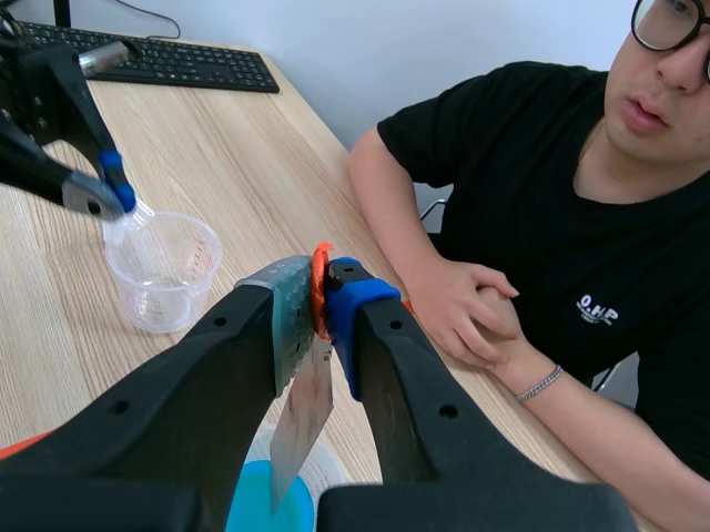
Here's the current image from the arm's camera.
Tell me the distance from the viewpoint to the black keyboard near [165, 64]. Approximately 27.7 inches.
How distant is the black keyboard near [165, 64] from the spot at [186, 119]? Approximately 5.1 inches.
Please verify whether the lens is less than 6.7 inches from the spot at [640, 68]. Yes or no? No.
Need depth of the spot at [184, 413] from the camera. Approximately 2.7 inches.
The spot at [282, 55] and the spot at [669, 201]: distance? Approximately 29.3 inches.
